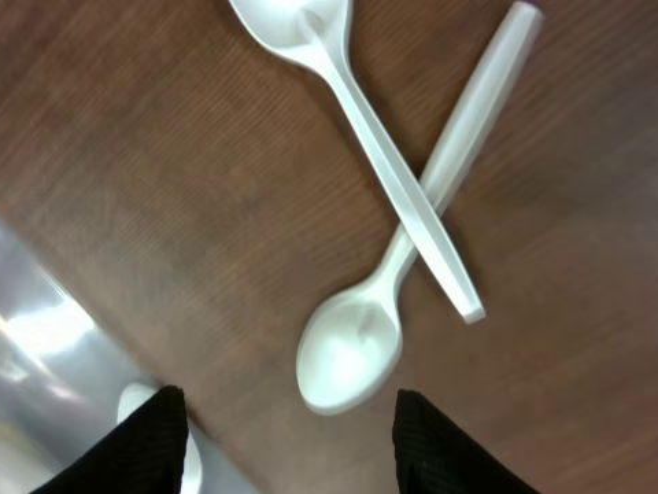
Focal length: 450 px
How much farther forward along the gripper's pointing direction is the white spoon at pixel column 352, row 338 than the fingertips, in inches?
Close to 3.0 inches.
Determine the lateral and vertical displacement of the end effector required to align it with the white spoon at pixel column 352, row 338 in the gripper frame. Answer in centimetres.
It's 2.5 centimetres to the right and 3.7 centimetres down in the gripper's frame.
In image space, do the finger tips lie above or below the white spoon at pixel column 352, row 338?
In the image, the finger tips are below the white spoon at pixel column 352, row 338.
